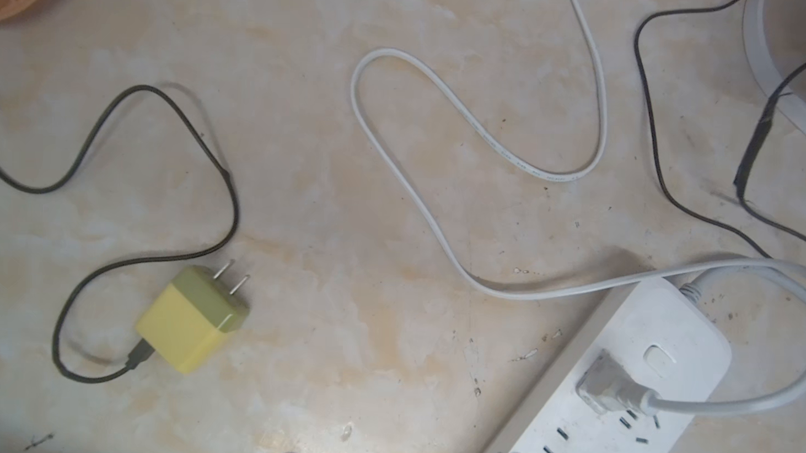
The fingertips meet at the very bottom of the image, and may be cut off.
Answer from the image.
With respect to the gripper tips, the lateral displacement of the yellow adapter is 10.2 cm to the left.
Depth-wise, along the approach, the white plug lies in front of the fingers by 8.1 cm.
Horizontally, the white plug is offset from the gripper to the right.
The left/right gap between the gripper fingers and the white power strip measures 17.0 cm to the right.
